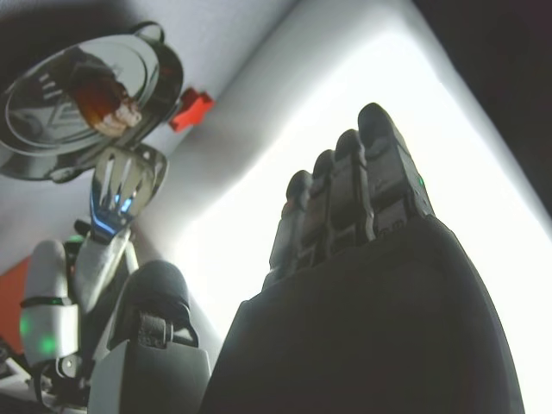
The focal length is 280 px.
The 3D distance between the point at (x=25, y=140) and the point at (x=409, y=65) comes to 401 mm.
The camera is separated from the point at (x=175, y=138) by 424 mm.
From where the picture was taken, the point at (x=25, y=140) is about 215 mm away.
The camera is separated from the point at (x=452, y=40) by 377 mm.
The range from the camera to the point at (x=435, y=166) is 397 mm.
